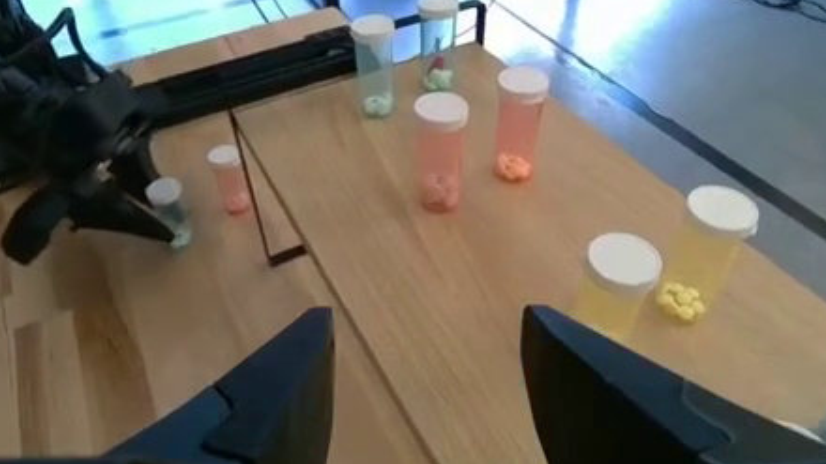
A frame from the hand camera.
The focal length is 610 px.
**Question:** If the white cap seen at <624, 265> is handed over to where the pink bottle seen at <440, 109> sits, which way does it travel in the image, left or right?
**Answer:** left

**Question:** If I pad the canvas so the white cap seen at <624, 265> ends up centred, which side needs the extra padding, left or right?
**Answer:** right

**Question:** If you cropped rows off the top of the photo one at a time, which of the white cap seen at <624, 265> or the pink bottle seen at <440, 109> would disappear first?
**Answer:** the pink bottle

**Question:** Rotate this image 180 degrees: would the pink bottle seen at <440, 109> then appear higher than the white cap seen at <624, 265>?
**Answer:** no

